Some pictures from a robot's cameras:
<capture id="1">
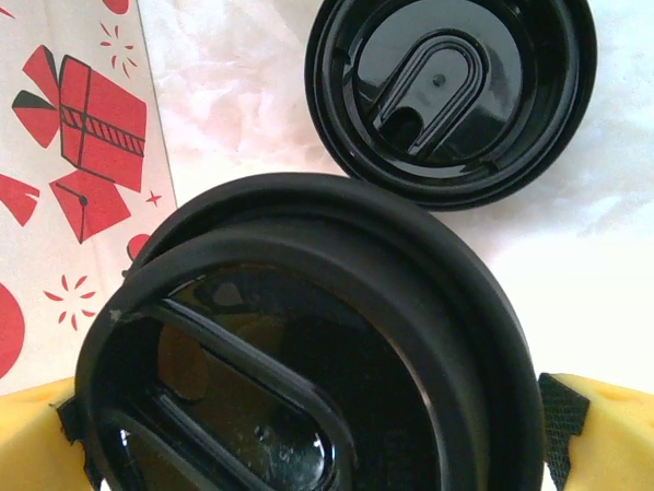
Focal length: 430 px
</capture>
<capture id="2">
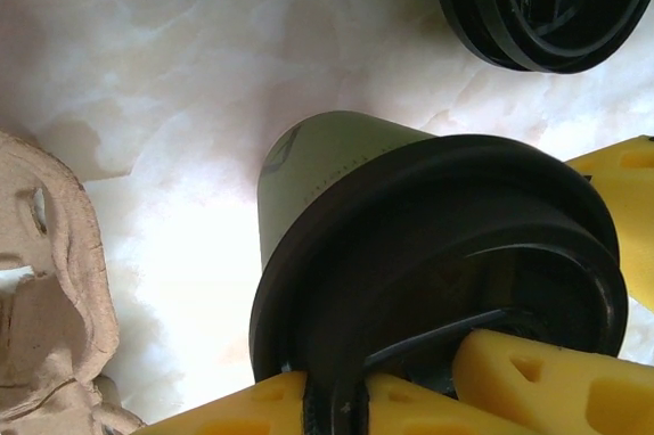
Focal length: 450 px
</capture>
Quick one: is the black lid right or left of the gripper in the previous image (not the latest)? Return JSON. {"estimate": "right"}
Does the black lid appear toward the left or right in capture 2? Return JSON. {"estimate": "right"}
